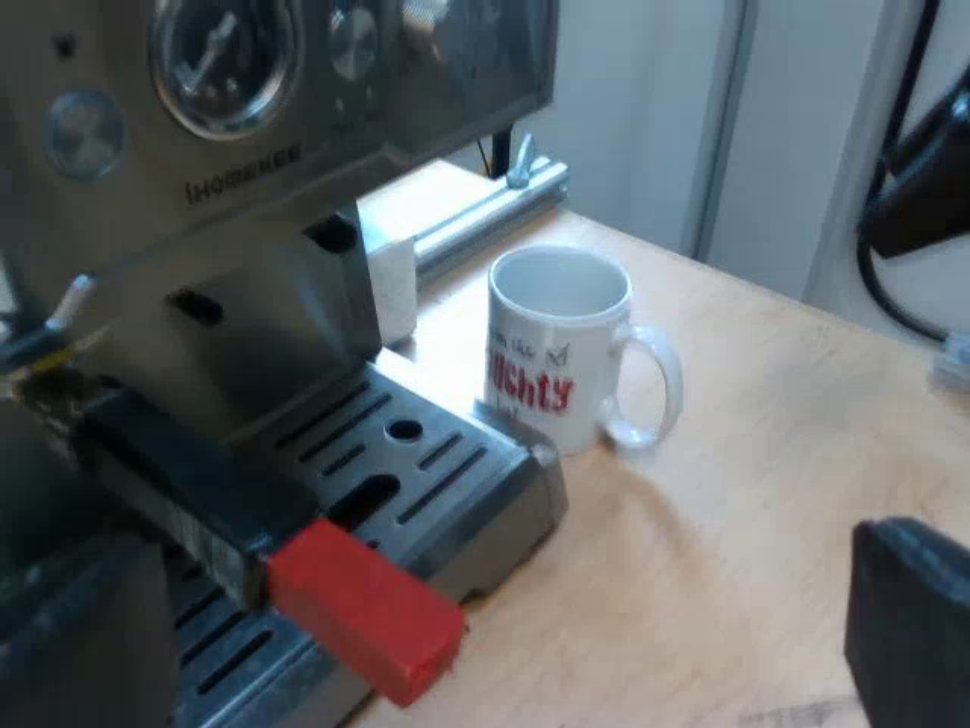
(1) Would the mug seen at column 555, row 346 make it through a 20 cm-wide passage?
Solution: yes
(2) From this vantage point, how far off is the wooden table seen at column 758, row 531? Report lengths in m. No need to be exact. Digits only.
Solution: 0.50
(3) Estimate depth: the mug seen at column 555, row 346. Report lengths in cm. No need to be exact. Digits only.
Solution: 49
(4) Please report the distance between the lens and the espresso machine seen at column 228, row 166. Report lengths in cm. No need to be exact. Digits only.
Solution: 24
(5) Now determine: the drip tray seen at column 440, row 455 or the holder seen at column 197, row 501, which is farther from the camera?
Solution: drip tray
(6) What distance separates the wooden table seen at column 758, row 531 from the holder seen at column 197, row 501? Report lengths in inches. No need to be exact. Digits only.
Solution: 14
